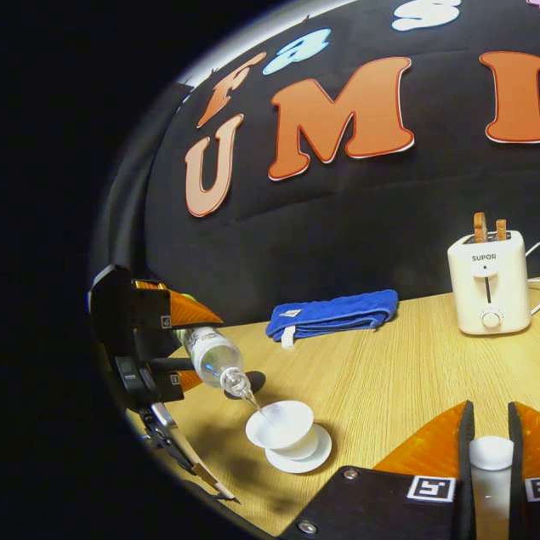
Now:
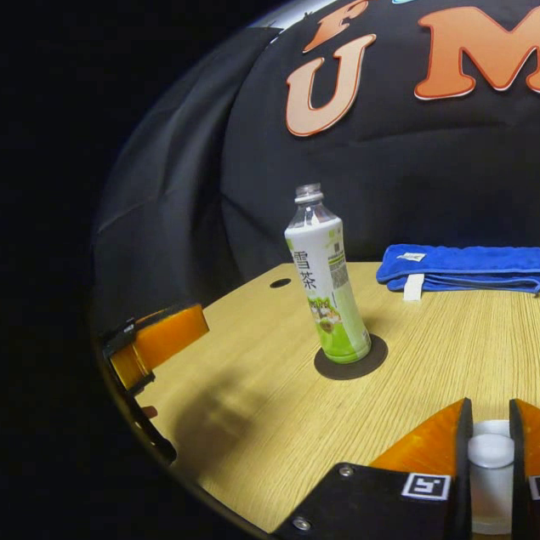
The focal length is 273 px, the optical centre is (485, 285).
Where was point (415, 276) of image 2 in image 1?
[289, 328]
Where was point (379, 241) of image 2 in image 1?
[266, 302]
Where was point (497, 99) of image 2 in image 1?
[326, 170]
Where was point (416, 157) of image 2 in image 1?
[277, 230]
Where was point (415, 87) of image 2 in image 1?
[268, 169]
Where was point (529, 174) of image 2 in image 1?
[360, 230]
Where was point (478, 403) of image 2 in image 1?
[308, 408]
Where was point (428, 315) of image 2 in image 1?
[295, 357]
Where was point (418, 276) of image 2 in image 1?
[291, 328]
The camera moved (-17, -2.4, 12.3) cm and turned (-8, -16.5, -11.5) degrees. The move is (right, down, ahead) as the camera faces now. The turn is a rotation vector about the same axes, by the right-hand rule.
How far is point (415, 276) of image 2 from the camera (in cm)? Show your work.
In image 1: (289, 328)
Lens distortion: too large to triangulate
Depth by eye ≈ 51.9 cm
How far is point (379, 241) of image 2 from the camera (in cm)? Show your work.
In image 1: (266, 302)
Lens distortion: too large to triangulate
Depth by eye ≈ 63.3 cm
